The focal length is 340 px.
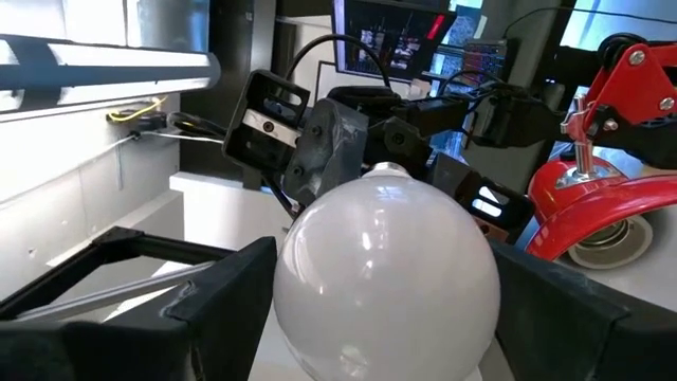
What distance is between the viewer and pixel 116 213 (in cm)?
275.4

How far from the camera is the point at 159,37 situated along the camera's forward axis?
230.9cm

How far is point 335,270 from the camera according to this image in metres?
0.079

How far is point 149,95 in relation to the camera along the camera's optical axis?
1663 millimetres

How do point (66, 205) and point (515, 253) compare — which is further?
point (66, 205)

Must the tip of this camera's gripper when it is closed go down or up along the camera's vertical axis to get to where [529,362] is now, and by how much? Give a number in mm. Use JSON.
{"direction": "down", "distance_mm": 21}

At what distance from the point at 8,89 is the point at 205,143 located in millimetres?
2600

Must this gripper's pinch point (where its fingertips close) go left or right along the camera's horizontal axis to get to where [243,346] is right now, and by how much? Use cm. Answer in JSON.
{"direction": "left", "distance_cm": 3.4}

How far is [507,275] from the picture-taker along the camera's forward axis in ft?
0.282

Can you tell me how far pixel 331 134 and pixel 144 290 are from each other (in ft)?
1.820

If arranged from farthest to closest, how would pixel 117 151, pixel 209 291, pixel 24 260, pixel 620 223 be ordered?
pixel 117 151
pixel 24 260
pixel 620 223
pixel 209 291

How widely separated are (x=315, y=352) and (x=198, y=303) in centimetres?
3.2

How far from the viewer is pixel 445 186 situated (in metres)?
0.164

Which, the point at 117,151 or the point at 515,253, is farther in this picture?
the point at 117,151

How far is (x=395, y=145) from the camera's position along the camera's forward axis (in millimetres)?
191

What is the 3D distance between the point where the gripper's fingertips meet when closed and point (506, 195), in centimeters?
12.1

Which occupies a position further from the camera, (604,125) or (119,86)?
(119,86)

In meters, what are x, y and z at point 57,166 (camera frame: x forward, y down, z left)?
(2.103, -0.156, 1.785)

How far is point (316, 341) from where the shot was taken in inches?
3.15

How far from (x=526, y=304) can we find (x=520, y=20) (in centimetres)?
103.1

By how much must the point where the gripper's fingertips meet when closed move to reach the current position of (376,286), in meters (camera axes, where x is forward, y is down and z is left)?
(-0.032, 0.003, 0.004)

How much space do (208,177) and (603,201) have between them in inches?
147.80

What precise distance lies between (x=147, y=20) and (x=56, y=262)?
5.591ft

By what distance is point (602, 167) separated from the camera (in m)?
0.195

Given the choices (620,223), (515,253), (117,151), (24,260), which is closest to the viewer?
(515,253)

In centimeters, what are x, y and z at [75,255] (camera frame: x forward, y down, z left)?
(58.1, 10.9, 46.2)

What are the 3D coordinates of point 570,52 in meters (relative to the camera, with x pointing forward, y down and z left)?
(0.783, -0.322, -0.521)
